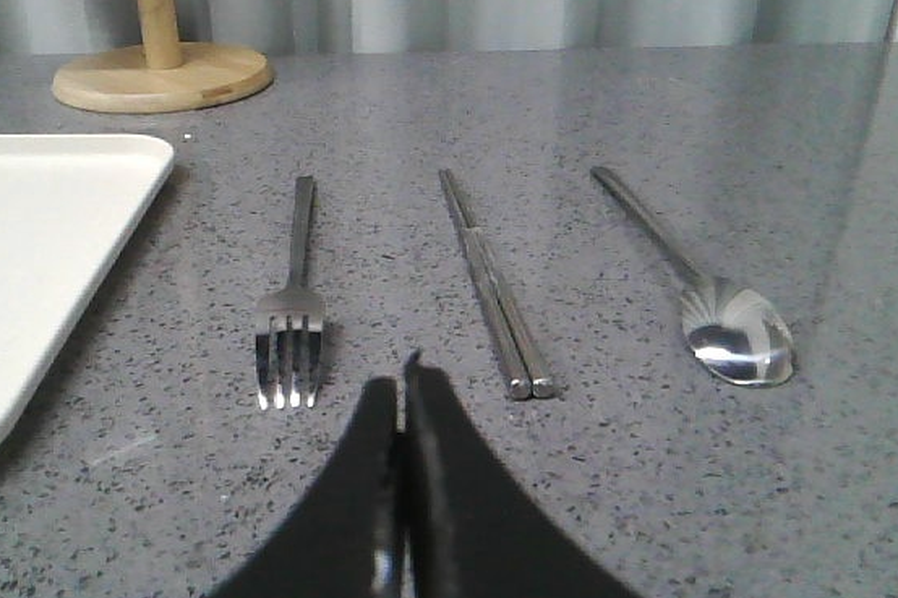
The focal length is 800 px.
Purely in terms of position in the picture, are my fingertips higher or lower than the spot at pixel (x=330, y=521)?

Higher

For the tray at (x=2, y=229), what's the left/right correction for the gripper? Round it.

Left: 18 centimeters

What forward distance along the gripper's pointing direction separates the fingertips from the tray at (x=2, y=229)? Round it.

24 centimeters

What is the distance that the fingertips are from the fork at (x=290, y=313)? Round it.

16 centimeters

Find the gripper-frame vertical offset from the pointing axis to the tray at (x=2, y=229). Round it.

Down: 6 centimeters

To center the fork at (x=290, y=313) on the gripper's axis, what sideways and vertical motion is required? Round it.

Left: 4 centimeters, down: 6 centimeters

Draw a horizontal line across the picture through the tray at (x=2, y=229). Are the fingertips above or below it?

Below

